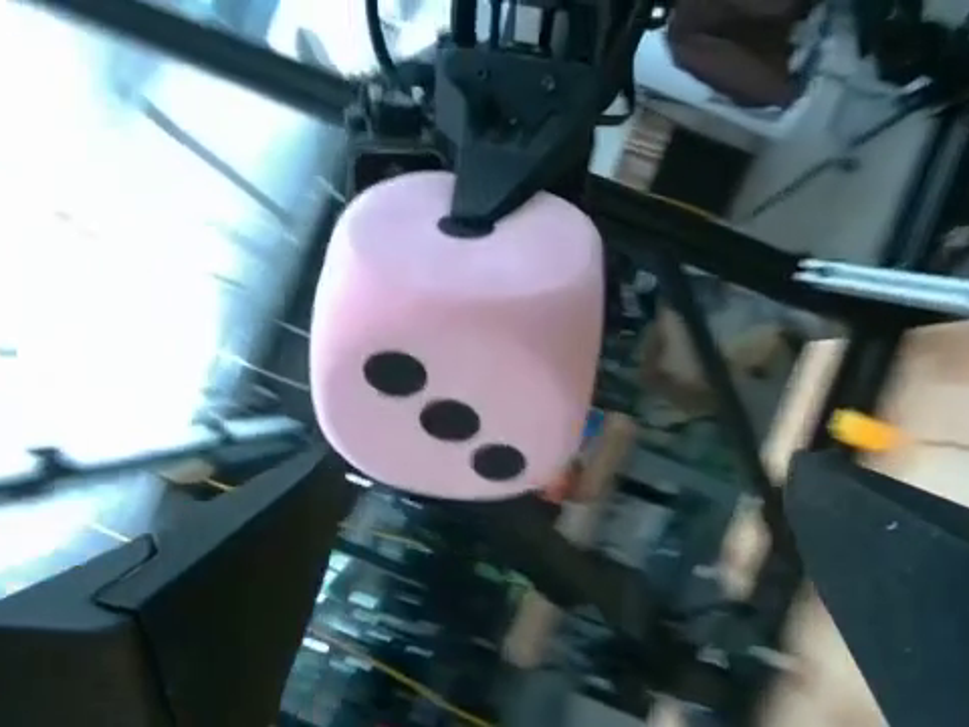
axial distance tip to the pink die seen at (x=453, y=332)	6.7 cm
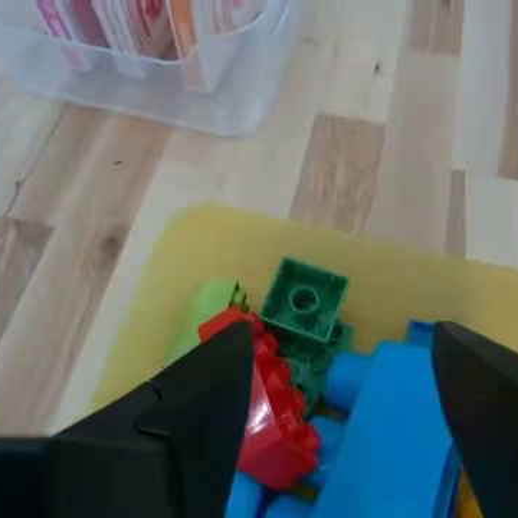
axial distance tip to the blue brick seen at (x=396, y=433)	4.8 cm
